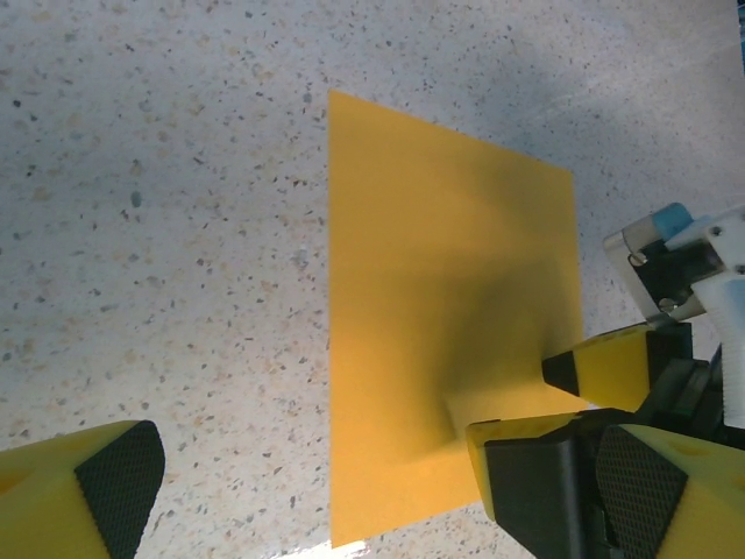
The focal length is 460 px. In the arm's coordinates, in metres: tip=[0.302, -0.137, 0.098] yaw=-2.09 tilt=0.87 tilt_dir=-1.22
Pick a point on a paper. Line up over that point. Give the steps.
Paper: at (454, 276)
Spot straight below the gripper: (230, 403)
Error right in the picture ≈ 0.115 m
Error up in the picture ≈ 0.057 m
Picture right, in the arm's axes = (cos(yaw), sin(yaw)) = (cos(-2.09), sin(-2.09)) = (-0.496, -0.868)
Picture up, in the arm's axes = (-sin(yaw), cos(yaw)) = (0.868, -0.496)
Move = error right × picture right + error up × picture up = 0.115 × (-0.496, -0.868) + 0.057 × (0.868, -0.496) = (-0.008, -0.128) m
Goal = tip + move = (0.302, -0.137) + (-0.008, -0.128) = (0.294, -0.265) m
Length of the move = √((-0.008)² + (-0.128)²) = 0.128 m
Lined up before moving (within 0.02 m)? 0.128 ≥ 0.02, so no
